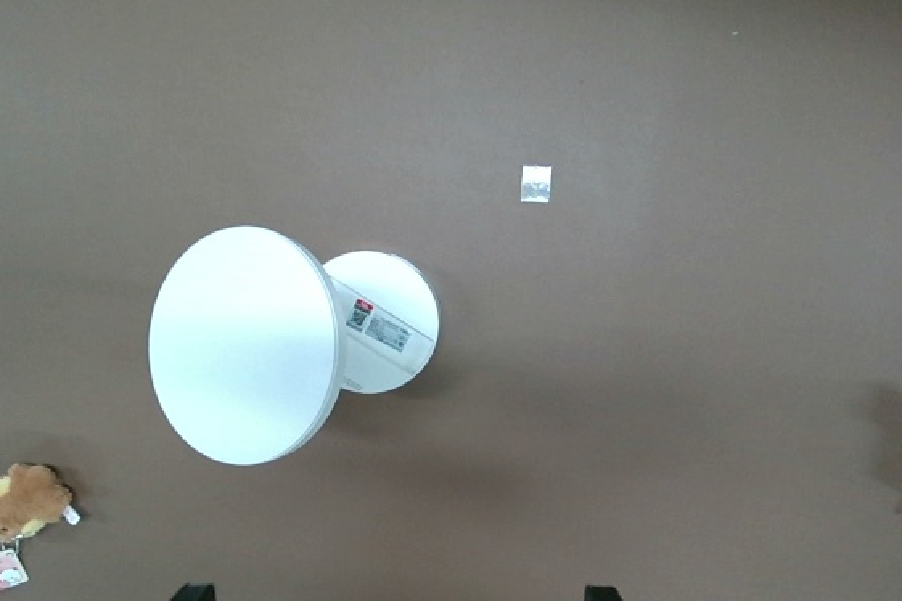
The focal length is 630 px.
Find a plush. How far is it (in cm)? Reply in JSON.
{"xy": [15, 505], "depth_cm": 55.4}
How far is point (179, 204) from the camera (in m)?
0.529
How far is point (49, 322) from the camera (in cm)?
55.2
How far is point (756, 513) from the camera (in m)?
0.561
